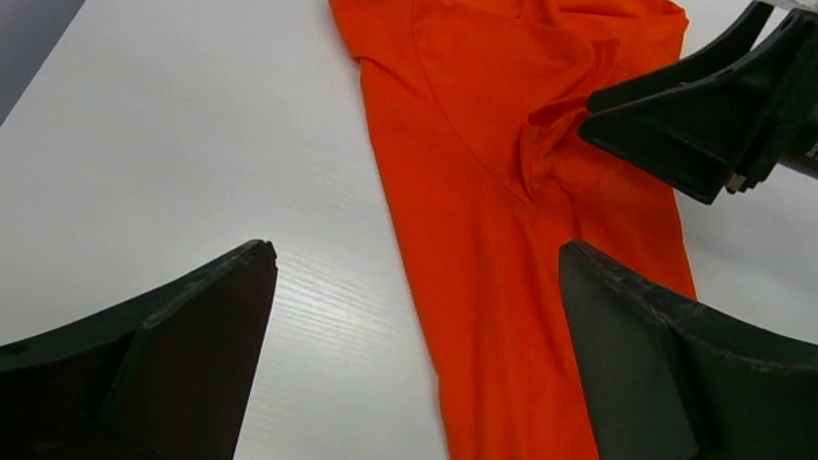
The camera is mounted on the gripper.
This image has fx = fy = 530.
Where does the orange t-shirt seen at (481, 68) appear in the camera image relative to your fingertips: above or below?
above
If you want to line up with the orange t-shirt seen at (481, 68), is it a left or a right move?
right
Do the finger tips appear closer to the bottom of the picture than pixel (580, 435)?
no
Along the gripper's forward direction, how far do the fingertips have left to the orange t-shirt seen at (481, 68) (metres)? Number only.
0.271
